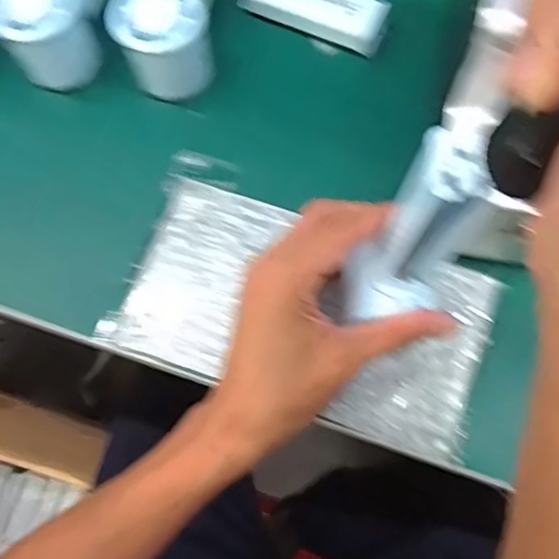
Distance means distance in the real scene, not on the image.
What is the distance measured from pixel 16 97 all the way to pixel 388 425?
0.405m

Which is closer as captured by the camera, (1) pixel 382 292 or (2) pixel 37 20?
(1) pixel 382 292

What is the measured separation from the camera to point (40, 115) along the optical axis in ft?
1.690

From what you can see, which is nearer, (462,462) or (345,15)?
(462,462)

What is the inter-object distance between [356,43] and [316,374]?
0.267 meters

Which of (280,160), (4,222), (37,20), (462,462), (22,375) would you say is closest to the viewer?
(462,462)

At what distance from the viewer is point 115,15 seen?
383 mm

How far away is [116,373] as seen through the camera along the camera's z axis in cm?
110.2

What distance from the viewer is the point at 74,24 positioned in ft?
1.309

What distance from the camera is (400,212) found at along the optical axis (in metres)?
0.302

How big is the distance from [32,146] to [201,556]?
39.3cm

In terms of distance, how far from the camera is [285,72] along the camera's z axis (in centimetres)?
56.2

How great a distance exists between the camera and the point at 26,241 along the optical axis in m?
0.590

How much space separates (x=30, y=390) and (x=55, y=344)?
92 mm

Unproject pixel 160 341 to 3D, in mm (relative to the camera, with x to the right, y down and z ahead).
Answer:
(-75, 39, 364)

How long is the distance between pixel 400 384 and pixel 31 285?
0.438m

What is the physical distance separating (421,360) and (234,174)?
347mm

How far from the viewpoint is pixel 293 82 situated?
57.5cm

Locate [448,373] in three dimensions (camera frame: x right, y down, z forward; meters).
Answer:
(0.104, 0.058, 0.348)

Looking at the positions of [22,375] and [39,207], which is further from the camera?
[22,375]

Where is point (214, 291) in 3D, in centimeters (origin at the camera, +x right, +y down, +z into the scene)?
(-4.2, 0.8, 37.5)

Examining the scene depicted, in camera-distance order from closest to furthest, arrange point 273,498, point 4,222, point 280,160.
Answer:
point 4,222
point 280,160
point 273,498

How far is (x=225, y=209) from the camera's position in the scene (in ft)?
1.271
